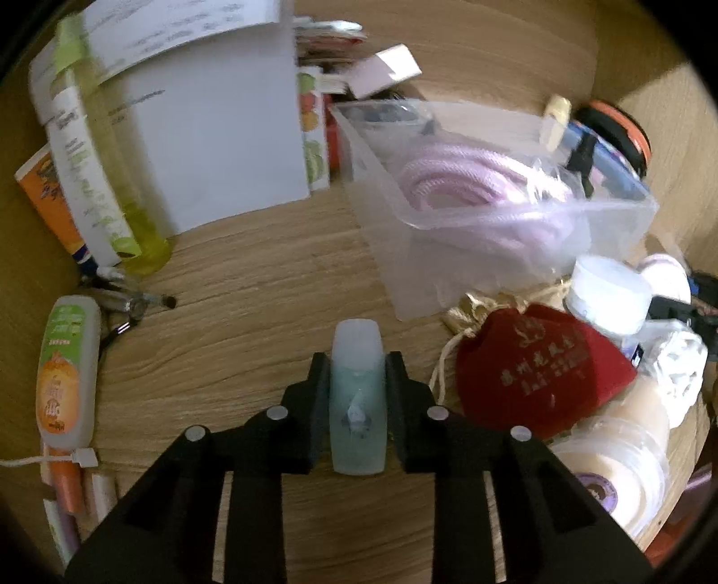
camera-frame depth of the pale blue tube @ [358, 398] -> 4.0 in.
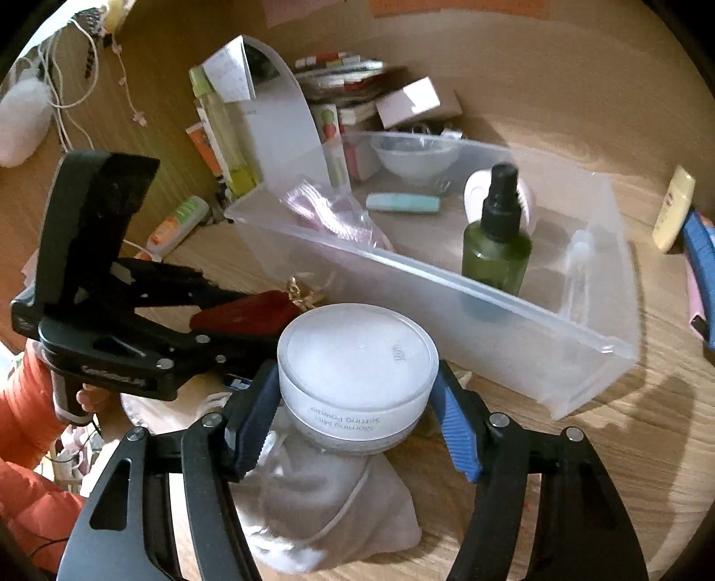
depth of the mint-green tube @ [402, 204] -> 9.9 in.
